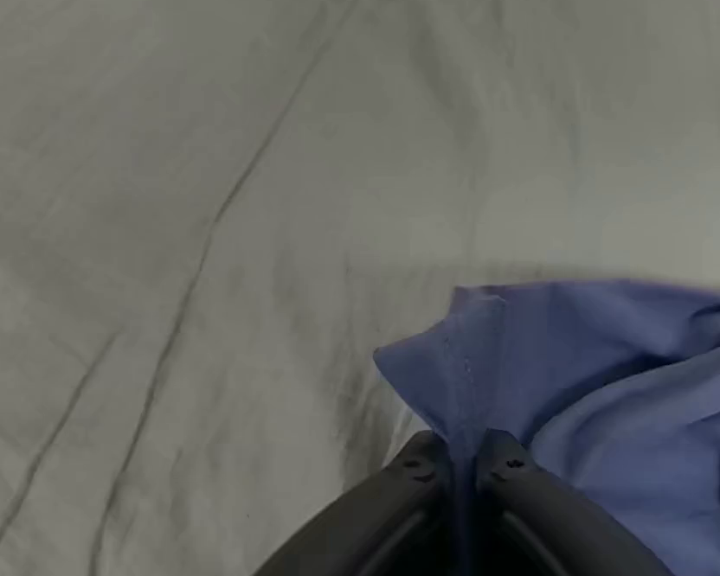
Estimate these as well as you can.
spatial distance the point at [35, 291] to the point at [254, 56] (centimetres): 16.4
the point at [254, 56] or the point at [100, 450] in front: point at [100, 450]
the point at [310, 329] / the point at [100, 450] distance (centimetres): 9.3
